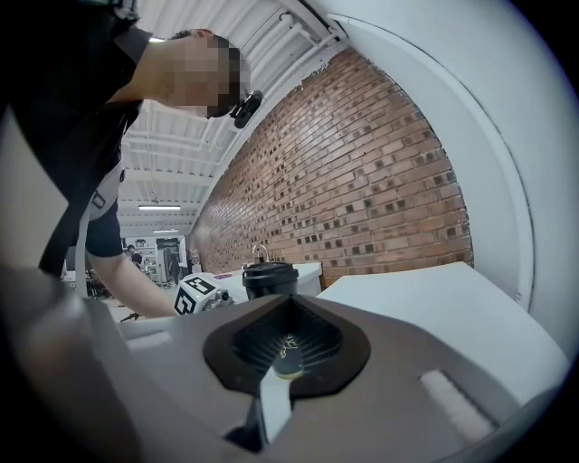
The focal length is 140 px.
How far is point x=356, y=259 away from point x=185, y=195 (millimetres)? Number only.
4415
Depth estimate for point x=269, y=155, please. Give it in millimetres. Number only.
1244
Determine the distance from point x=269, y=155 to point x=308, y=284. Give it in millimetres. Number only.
1190
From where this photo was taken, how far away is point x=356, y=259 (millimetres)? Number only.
718
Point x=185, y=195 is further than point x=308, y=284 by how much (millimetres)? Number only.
2444
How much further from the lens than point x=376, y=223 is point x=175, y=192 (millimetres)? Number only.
2296
